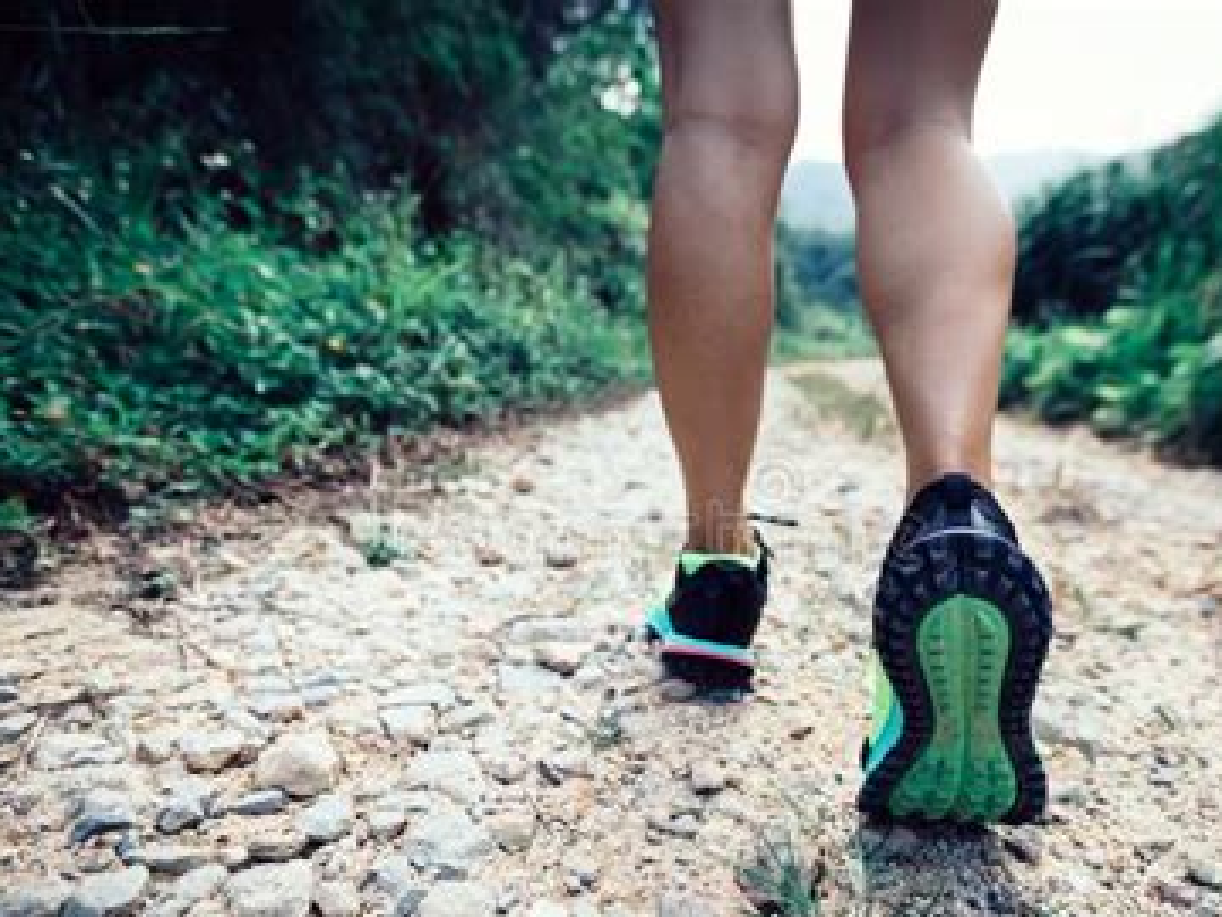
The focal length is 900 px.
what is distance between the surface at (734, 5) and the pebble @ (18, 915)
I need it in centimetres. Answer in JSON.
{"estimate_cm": 63.0}
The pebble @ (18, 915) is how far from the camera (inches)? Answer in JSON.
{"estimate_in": 16.9}
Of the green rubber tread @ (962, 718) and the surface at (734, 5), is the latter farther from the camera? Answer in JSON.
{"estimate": true}
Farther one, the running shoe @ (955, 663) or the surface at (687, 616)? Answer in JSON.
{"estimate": "surface at (687, 616)"}
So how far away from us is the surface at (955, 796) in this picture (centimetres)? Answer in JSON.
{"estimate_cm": 49.9}
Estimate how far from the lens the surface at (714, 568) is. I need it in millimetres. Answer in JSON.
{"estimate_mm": 647}
